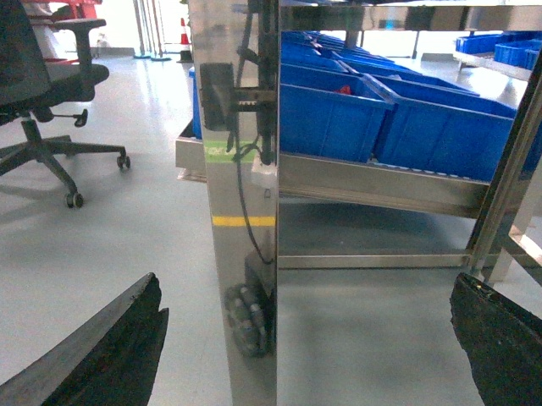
measured depth of point (69,194): 48.9 inches
measured depth of point (473,338): 3.5 inches
measured depth of point (496,382): 3.2 inches
measured depth of point (365,123): 32.5 inches
measured depth of point (93,72): 53.6 inches
measured depth of point (305,335): 31.0 inches
